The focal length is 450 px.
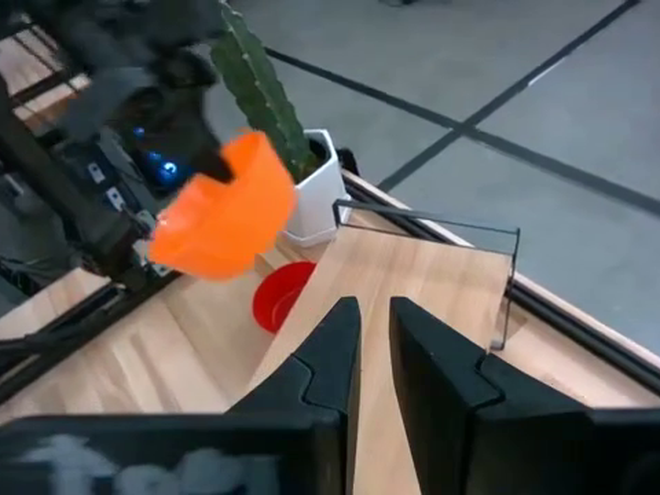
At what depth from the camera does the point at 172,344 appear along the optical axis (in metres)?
0.662

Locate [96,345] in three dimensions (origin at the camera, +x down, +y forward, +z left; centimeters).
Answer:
(15.2, 69.7, 36.1)

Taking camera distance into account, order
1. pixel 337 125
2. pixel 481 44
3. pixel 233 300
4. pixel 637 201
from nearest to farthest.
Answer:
pixel 233 300 → pixel 637 201 → pixel 337 125 → pixel 481 44

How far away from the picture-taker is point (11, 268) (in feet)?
5.406

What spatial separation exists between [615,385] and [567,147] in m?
1.753

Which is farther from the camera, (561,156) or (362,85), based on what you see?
(362,85)

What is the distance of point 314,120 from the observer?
2618mm

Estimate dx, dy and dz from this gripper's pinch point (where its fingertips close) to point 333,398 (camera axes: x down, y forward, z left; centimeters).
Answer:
(0.2, -4.8, 1.3)

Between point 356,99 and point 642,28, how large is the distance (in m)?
1.631

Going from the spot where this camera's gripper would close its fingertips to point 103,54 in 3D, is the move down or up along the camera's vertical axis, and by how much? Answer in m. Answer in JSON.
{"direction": "up", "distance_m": 0.147}

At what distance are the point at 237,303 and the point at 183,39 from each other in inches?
16.89

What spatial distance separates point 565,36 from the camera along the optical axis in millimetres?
2570

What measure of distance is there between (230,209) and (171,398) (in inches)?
15.57

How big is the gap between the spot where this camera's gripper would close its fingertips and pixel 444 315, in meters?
0.327

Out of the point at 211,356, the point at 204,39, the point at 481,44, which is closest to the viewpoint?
the point at 204,39

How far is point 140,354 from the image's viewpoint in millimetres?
663

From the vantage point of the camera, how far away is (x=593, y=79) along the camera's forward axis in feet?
7.314

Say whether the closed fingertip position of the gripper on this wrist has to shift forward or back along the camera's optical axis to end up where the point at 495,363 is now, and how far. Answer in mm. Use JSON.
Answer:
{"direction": "back", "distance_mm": 36}

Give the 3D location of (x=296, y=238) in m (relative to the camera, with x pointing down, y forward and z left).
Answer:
(-0.014, 0.715, 0.053)

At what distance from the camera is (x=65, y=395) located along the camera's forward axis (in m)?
0.649

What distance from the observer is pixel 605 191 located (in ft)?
5.667

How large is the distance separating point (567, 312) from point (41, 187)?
0.671 metres

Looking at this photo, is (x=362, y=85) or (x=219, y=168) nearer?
(x=219, y=168)

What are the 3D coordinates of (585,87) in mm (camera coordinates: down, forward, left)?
(-810, 2207, -1292)

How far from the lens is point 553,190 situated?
5.902 ft

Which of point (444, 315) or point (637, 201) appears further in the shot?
point (637, 201)
